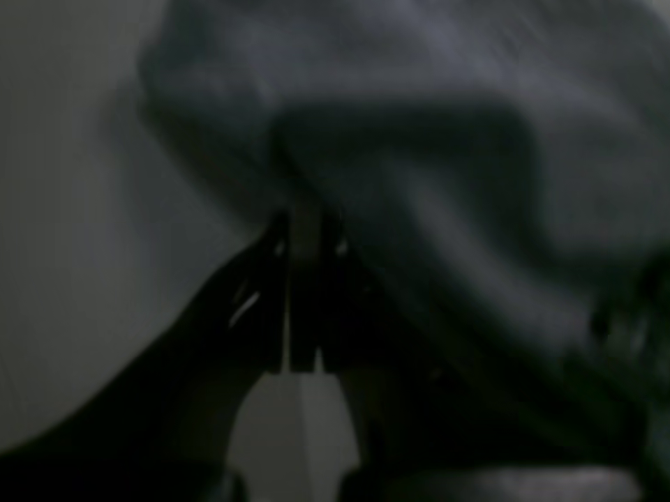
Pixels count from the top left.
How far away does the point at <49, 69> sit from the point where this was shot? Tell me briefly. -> Approximately 13.7 centimetres.
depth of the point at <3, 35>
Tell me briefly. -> Roughly 13.5 centimetres from the viewpoint.
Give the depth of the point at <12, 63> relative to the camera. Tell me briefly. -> Approximately 13.4 centimetres.
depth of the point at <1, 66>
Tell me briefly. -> Approximately 13.3 centimetres.
